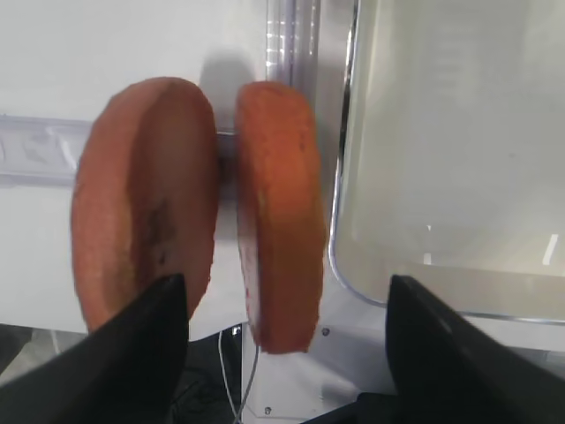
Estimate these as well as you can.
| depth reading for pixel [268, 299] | 119 mm. |
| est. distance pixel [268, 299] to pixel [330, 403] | 497 mm. |
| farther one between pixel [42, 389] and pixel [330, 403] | Pixel [330, 403]. |
